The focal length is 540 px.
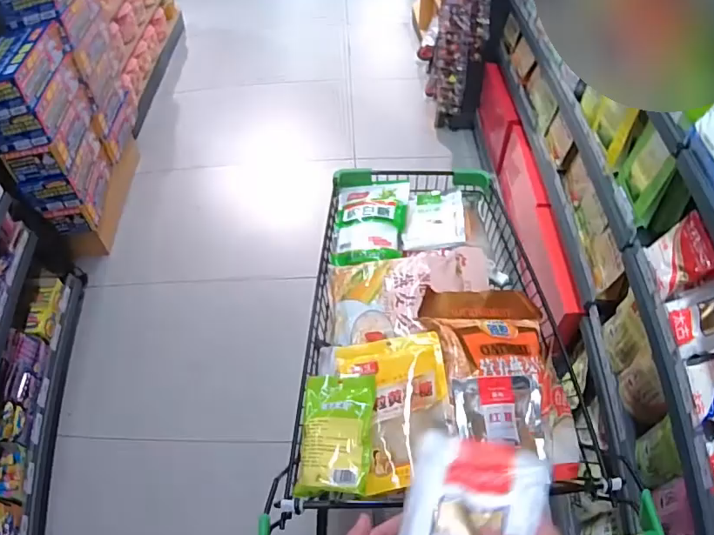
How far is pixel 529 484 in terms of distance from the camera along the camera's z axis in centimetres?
51.0

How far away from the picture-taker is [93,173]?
1.782 meters

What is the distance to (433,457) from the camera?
0.576 meters

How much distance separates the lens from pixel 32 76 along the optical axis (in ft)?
4.428

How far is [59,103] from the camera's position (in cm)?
150.1

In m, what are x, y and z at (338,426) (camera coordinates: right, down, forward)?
(-0.027, 0.229, 0.752)

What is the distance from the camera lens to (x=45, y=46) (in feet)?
4.621

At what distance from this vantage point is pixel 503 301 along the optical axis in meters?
0.919

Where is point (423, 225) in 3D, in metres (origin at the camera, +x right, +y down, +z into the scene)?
(0.136, -0.085, 1.093)

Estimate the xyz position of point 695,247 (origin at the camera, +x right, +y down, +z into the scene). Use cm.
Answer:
(67.3, -4.7, 91.6)

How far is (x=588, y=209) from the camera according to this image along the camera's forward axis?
4.517ft

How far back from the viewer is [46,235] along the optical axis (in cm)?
171.1
